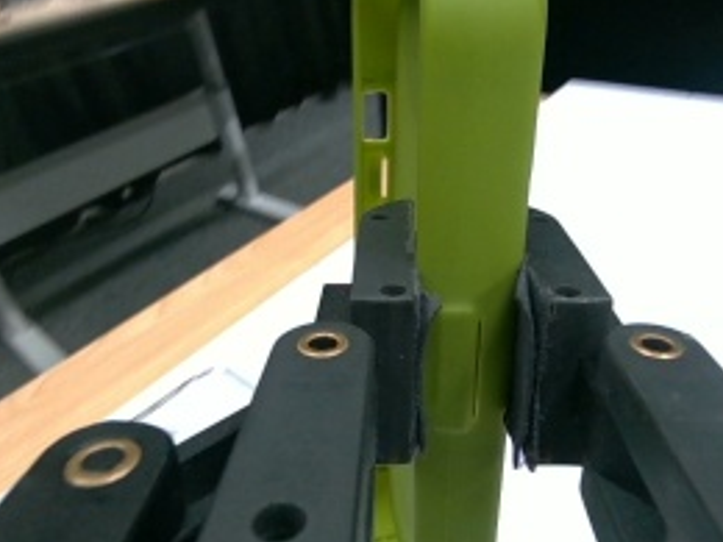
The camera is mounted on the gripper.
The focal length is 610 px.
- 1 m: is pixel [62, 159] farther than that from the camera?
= Yes
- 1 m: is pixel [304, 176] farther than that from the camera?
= Yes
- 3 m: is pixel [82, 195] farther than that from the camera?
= No
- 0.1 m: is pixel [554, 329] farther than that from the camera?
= No
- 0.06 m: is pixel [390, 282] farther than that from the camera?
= Yes
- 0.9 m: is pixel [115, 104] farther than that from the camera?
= Yes
